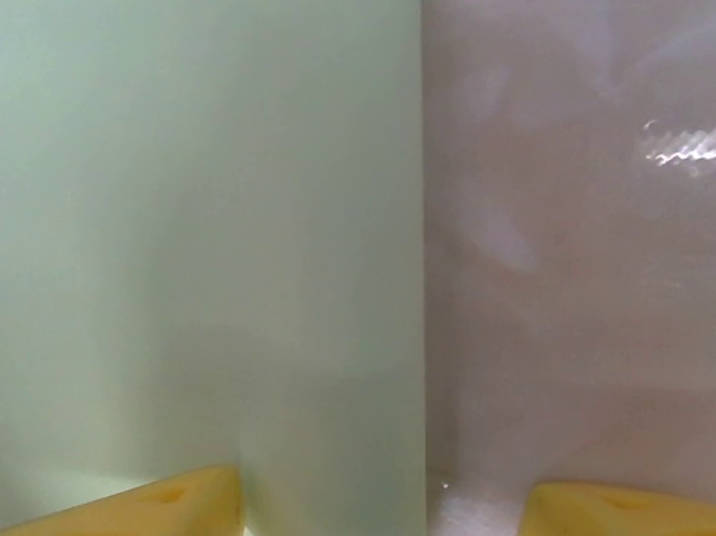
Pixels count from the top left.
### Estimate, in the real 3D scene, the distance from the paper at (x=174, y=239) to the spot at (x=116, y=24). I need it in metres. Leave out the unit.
0.026

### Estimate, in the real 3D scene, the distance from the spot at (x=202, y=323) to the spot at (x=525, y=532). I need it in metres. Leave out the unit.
0.052

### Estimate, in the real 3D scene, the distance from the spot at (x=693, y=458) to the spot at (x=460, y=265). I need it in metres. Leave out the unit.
0.038

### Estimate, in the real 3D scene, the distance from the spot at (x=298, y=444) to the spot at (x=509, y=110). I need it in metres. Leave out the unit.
0.052

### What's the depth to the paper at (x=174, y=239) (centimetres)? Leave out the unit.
7.6

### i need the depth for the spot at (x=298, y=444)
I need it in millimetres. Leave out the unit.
81

